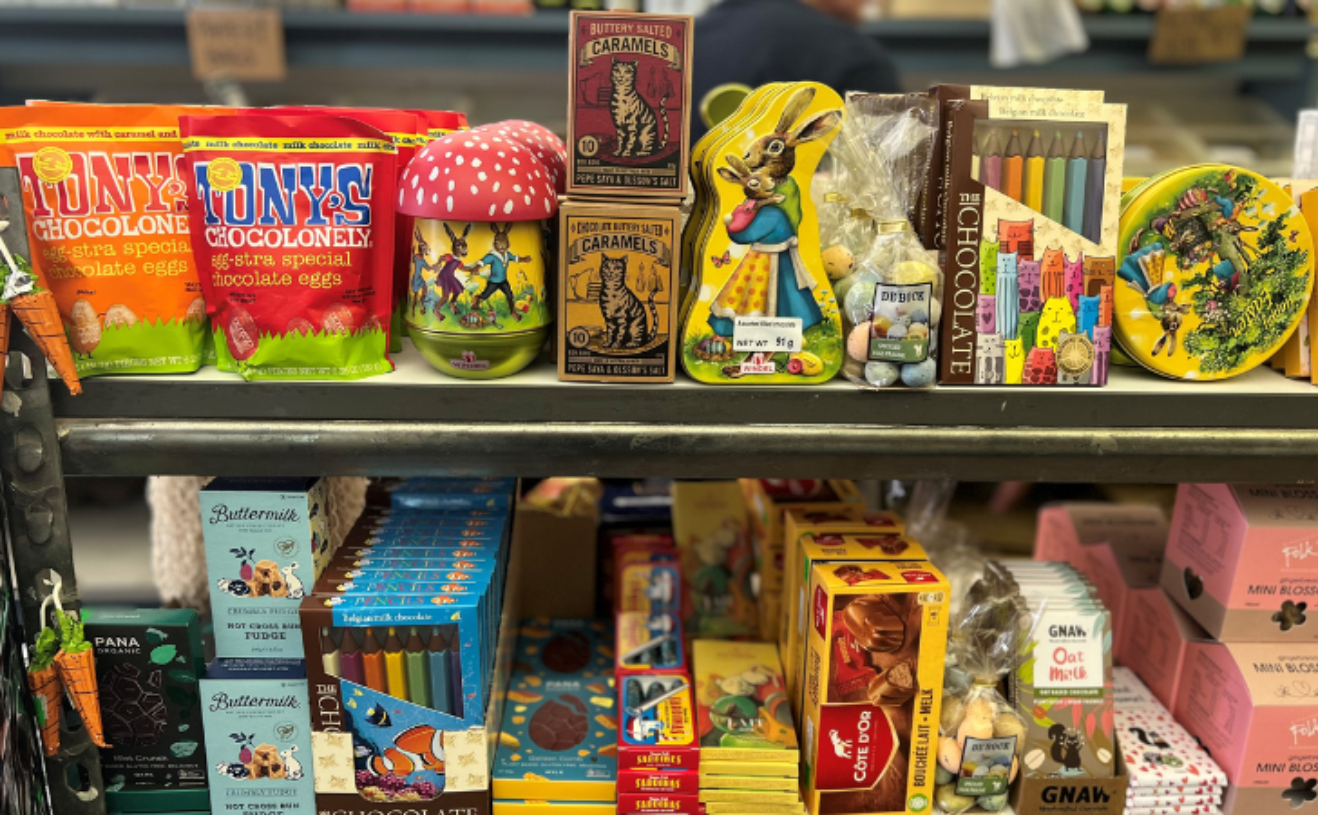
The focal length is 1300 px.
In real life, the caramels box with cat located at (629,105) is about 4 inches long.
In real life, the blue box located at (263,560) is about 5 inches long.
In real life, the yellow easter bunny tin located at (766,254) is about 7 inches long.
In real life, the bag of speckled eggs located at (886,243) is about 7 inches long.
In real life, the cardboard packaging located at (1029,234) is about 7 inches long.
